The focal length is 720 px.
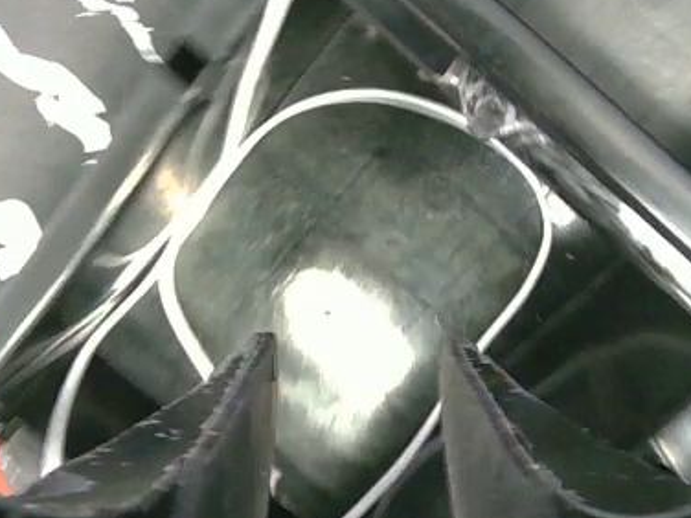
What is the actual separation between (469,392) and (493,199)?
95 millimetres

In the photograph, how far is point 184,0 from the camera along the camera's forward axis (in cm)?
20.0

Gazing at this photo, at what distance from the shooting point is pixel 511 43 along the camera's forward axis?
108 mm

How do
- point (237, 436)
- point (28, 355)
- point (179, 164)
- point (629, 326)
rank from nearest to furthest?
point (237, 436) < point (629, 326) < point (28, 355) < point (179, 164)

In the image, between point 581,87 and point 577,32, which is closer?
point 581,87

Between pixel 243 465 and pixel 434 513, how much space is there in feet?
0.299

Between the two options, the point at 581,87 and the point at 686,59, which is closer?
the point at 581,87

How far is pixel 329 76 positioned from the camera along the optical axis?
194 millimetres

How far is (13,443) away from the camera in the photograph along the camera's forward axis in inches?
7.98

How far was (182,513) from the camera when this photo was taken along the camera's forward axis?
7.3cm

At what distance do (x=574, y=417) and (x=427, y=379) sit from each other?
0.067 metres

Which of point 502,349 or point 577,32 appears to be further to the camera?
point 502,349

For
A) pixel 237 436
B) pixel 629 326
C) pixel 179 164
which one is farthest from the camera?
pixel 179 164

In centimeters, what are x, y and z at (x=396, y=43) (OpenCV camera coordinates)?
(0.8, -3.5, 11.6)

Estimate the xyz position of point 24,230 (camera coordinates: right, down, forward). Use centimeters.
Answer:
(-10.3, -0.9, 23.3)

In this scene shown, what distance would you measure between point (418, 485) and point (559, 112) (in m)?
0.133

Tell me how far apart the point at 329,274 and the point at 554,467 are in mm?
137

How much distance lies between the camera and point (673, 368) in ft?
0.445

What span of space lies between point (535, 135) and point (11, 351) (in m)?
0.114

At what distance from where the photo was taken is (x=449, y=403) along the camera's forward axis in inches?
5.34

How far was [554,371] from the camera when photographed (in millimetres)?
185

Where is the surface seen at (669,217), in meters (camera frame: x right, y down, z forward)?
(0.051, -0.006, 0.110)

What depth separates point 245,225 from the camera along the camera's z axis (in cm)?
21.3
